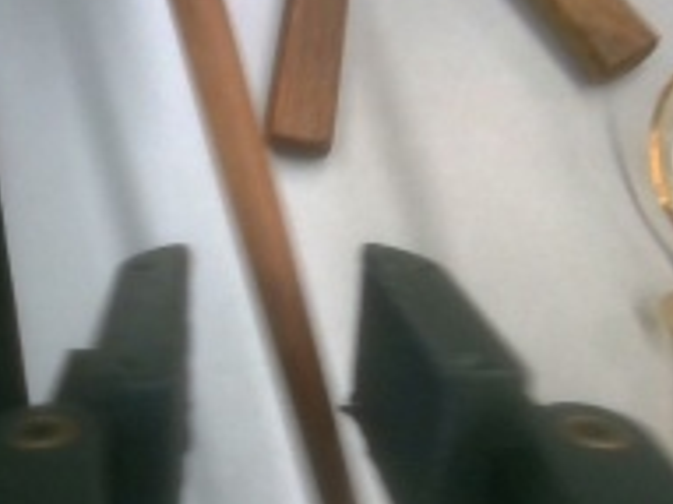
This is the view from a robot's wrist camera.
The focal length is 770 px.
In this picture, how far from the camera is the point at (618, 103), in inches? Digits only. 7.6
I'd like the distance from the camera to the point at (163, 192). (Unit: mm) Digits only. 179
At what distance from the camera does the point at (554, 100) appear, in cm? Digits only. 19.1
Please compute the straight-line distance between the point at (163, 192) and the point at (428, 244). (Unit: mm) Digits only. 62
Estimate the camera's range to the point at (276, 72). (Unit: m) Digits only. 0.180
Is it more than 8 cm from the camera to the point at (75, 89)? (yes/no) Yes.
